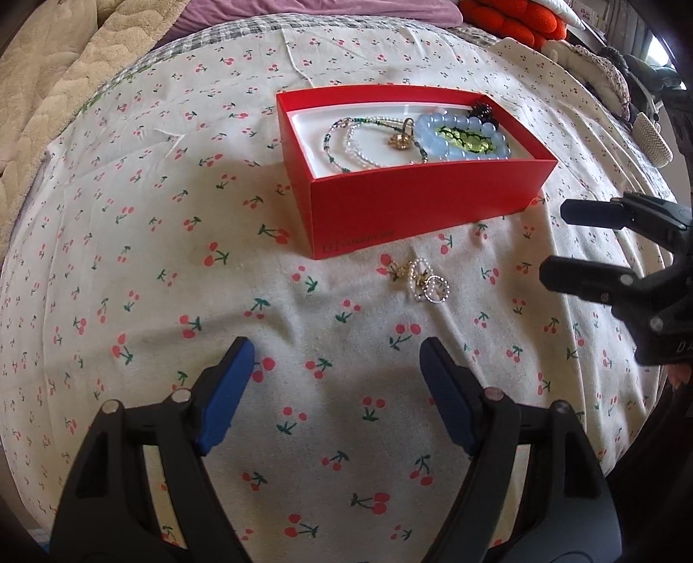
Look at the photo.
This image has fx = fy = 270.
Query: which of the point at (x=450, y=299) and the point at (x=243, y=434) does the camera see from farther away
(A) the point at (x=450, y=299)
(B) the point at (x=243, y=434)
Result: (A)
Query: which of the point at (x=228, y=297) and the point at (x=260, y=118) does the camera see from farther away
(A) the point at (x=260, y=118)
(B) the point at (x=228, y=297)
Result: (A)
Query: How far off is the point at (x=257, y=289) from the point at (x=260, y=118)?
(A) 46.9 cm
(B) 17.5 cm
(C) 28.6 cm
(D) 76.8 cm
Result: (B)
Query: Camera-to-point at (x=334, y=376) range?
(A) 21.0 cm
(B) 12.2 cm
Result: (B)
